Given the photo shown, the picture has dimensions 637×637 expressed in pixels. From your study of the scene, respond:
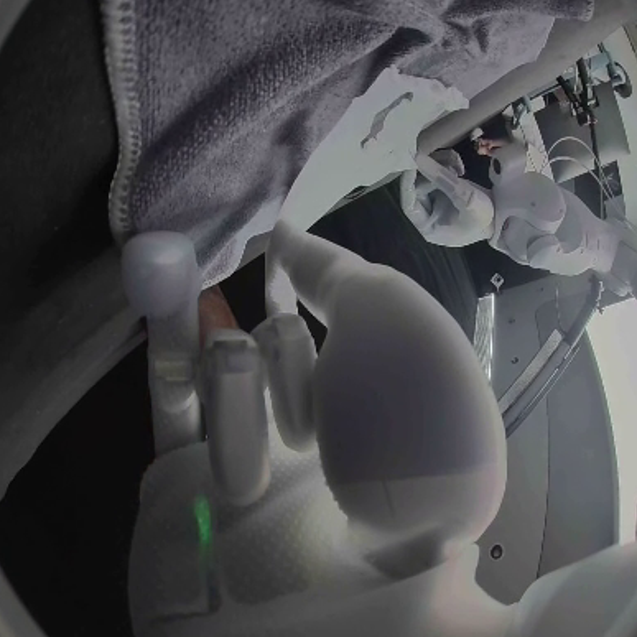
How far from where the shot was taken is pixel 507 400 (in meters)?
0.572

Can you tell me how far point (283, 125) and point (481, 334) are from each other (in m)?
2.479

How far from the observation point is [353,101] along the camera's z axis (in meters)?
0.089

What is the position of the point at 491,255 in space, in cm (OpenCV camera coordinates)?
(184.1, -52.0, 189.9)

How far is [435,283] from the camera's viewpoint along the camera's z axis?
1.468 meters

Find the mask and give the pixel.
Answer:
(377, 129)

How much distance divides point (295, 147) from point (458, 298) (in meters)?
2.071

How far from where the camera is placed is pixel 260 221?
16.1 cm

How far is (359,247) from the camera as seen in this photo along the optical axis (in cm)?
100.1

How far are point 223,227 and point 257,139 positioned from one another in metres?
0.060

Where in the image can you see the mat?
(311,46)

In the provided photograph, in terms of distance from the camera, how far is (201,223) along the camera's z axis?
0.102m

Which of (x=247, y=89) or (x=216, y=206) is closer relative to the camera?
(x=247, y=89)

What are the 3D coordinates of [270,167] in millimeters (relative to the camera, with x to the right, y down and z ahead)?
(-25, -62, 103)

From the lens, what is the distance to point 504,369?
1.472 metres

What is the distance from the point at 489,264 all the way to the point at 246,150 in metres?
2.684

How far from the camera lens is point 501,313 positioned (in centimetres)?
184.7

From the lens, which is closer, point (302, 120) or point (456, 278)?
point (302, 120)

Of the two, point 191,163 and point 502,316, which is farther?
point 502,316
